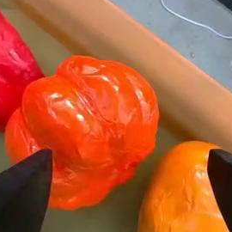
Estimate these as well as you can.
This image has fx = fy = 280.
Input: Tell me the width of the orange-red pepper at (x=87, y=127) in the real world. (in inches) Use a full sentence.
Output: The physical width of the orange-red pepper at (x=87, y=127) comes out to 2.3 in.
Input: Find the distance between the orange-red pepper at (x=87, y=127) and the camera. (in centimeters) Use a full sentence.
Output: The depth of the orange-red pepper at (x=87, y=127) is 11.6 cm.
